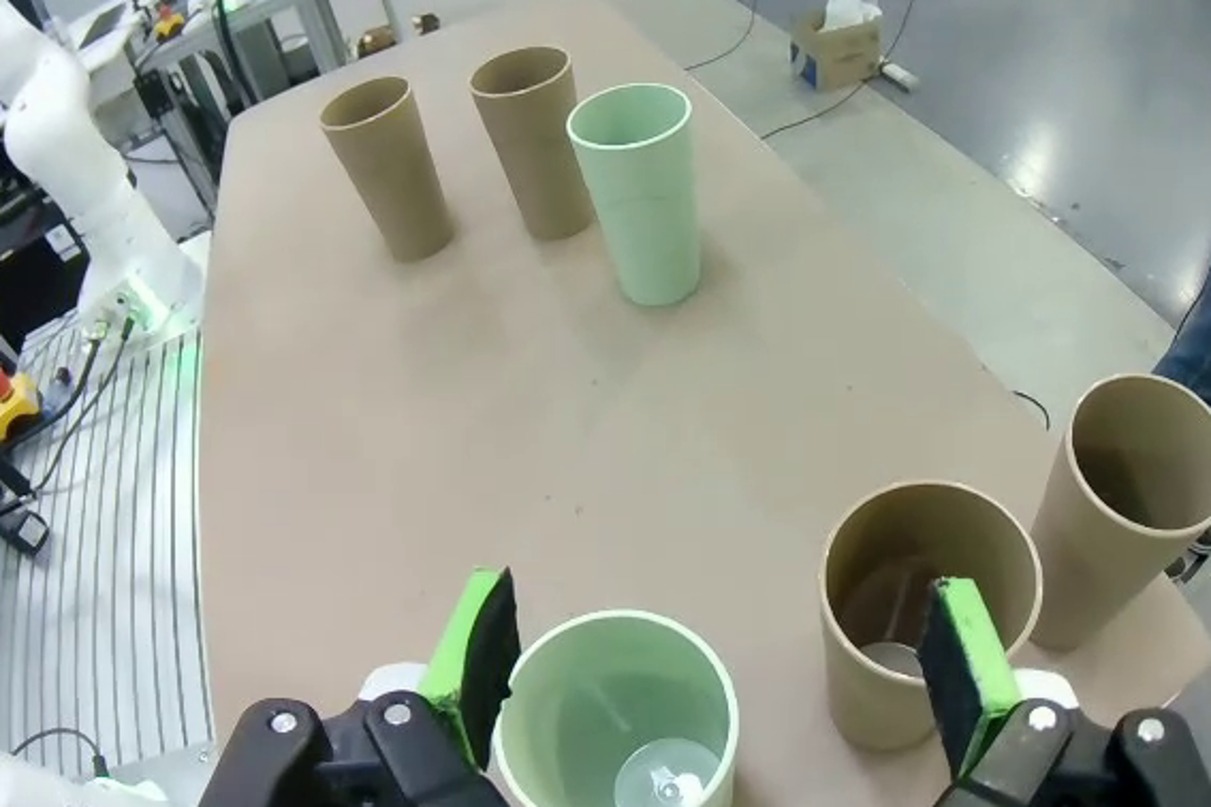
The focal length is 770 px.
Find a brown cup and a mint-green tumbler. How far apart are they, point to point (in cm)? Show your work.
Brown cup: pixel (522, 118), depth ≈ 58.9 cm
Mint-green tumbler: pixel (626, 118), depth ≈ 56.1 cm
Gap in the image plane ≈ 8.6 cm
Depth gap = 58.9 - 56.1 = 2.8 cm
Total distance = √(gap in the image plane² + depth gap²) = √(8.6² + 2.8²) = 9.0 cm
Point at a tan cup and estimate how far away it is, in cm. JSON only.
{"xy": [1143, 477], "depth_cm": 33.9}
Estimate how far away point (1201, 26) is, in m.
2.678
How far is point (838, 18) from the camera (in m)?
2.391
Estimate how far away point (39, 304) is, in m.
1.853
